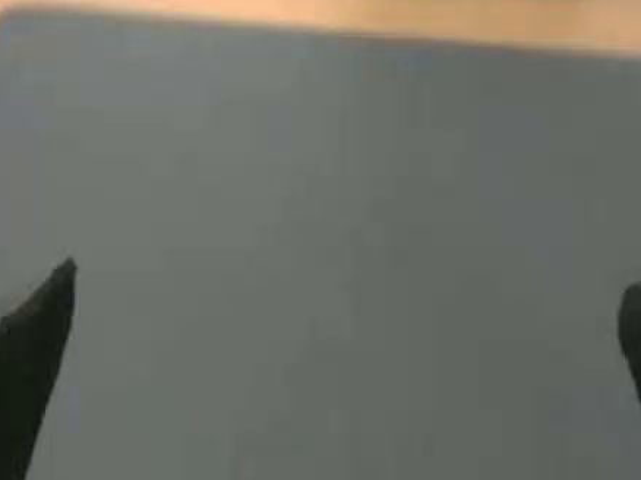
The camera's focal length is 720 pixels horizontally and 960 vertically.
Distance from camera: which is greater, the spot at [430, 467] or the spot at [536, 176]? -> spot at [536, 176]
The spot at [344, 98] is how far from the camera in inches? Leave out the unit. -> 17.6
Camera-to-spot at [586, 173] range in inches? Leave out the unit. -> 15.7
